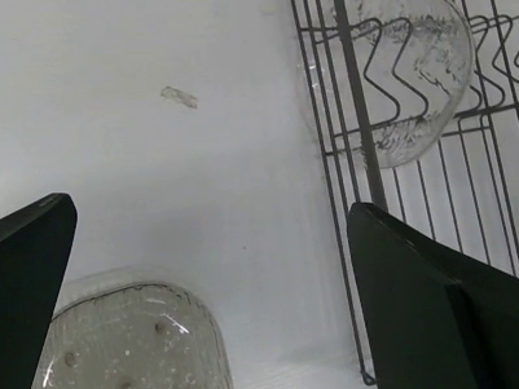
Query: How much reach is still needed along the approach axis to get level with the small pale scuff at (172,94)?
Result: 20.8 cm
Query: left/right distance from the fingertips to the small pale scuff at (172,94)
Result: left by 4.0 cm
